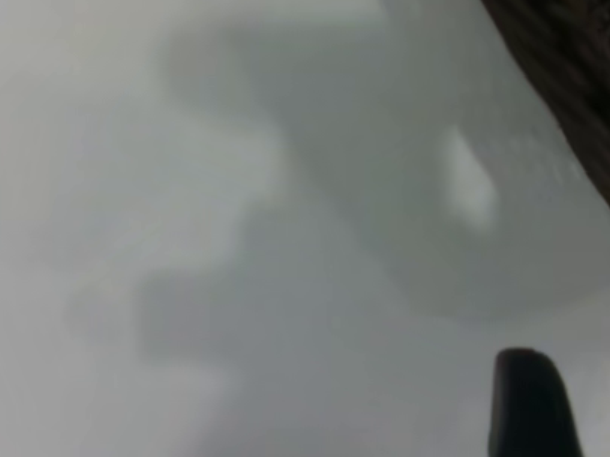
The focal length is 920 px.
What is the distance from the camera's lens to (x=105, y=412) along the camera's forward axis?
0.29 metres

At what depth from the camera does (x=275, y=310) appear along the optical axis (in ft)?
0.93

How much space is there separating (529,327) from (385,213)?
5.7 centimetres

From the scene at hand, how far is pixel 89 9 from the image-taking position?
279mm

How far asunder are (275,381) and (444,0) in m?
0.13

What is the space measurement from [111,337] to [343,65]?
10.9cm

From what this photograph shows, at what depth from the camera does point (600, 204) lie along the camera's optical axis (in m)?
0.28

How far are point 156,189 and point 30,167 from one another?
0.04 meters

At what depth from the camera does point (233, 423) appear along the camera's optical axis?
286mm

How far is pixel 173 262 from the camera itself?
28.3 centimetres

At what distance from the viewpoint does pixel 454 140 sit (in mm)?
279

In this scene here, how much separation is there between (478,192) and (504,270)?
0.03 m

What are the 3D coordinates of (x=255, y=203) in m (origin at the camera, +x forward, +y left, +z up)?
(0.282, 0.015, 0.008)

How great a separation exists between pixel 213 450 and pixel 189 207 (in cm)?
7.5

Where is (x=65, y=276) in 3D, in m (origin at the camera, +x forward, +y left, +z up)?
(0.284, 0.072, -0.014)

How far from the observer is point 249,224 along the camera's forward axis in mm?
282

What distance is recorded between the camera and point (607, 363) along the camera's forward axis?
28.2cm

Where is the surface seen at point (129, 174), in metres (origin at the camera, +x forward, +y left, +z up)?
(0.282, 0.053, 0.016)
